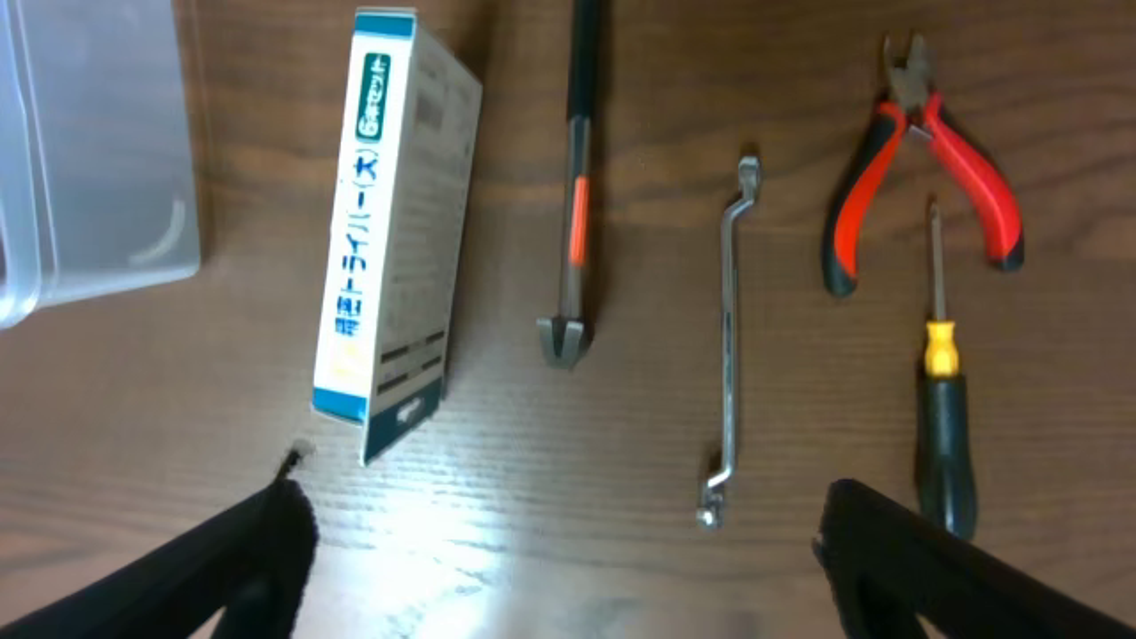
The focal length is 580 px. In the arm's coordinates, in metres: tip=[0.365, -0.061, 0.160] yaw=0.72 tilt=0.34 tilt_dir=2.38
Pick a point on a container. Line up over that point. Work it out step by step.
Container: at (100, 238)
Going straight down, the gripper lands at: (576, 360)
Gap right in the image ≈ -0.166 m
Gap up in the image ≈ 0.052 m
Image right, in the arm's axes = (cos(yaw), sin(yaw)) = (cos(0.72), sin(0.72)) = (0.752, 0.659)
Image up, in the arm's axes = (-sin(yaw), cos(yaw)) = (-0.659, 0.752)
Move = gap right * image right + gap up * image up = -0.166 * (0.752, 0.659) + 0.052 * (-0.659, 0.752) = (-0.159, -0.070) m
New position = tip + move = (0.365, -0.061) + (-0.159, -0.070) = (0.206, -0.131) m
Distance to move = sqrt((-0.159)^2 + (-0.070)^2) = 0.174 m
Lined up before moving (within 0.02 m)? 0.174 >= 0.02, so no
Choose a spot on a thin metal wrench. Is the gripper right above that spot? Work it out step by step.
Thin metal wrench: at (712, 506)
Going straight down, the gripper lands at: (576, 360)
Gap right in the image ≈ 0.062 m
Gap up in the image ≈ -0.065 m
Image right, in the arm's axes = (cos(yaw), sin(yaw)) = (cos(0.72), sin(0.72)) = (0.752, 0.659)
Image up, in the arm's axes = (-sin(yaw), cos(yaw)) = (-0.659, 0.752)
Move = gap right * image right + gap up * image up = 0.062 * (0.752, 0.659) + (-0.065) * (-0.659, 0.752) = (0.089, -0.008) m
New position = tip + move = (0.365, -0.061) + (0.089, -0.008) = (0.454, -0.069) m
Distance to move = sqrt(0.089^2 + (-0.008)^2) = 0.089 m
Lined up (within 0.02 m)? 0.089 >= 0.02, so no
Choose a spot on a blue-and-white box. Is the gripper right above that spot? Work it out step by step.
Blue-and-white box: at (412, 109)
Going straight down, the gripper lands at: (576, 360)
Gap right in the image ≈ -0.052 m
Gap up in the image ≈ 0.094 m
Image right, in the arm's axes = (cos(yaw), sin(yaw)) = (cos(0.72), sin(0.72)) = (0.752, 0.659)
Image up, in the arm's axes = (-sin(yaw), cos(yaw)) = (-0.659, 0.752)
Move = gap right * image right + gap up * image up = -0.052 * (0.752, 0.659) + 0.094 * (-0.659, 0.752) = (-0.101, 0.036) m
New position = tip + move = (0.365, -0.061) + (-0.101, 0.036) = (0.264, -0.025) m
Distance to move = sqrt((-0.101)^2 + 0.036^2) = 0.107 m
Lined up (within 0.02 m)? 0.107 >= 0.02, so no
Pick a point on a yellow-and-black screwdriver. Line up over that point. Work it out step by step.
Yellow-and-black screwdriver: at (945, 473)
Going straight down, the gripper lands at: (576, 360)
Gap right in the image ≈ 0.159 m
Gap up in the image ≈ -0.044 m
Image right, in the arm's axes = (cos(yaw), sin(yaw)) = (cos(0.72), sin(0.72)) = (0.752, 0.659)
Image up, in the arm's axes = (-sin(yaw), cos(yaw)) = (-0.659, 0.752)
Move = gap right * image right + gap up * image up = 0.159 * (0.752, 0.659) + (-0.044) * (-0.659, 0.752) = (0.149, 0.072) m
New position = tip + move = (0.365, -0.061) + (0.149, 0.072) = (0.514, 0.011) m
Distance to move = sqrt(0.149^2 + 0.072^2) = 0.165 m
Lined up before moving (within 0.02 m)? 0.165 >= 0.02, so no
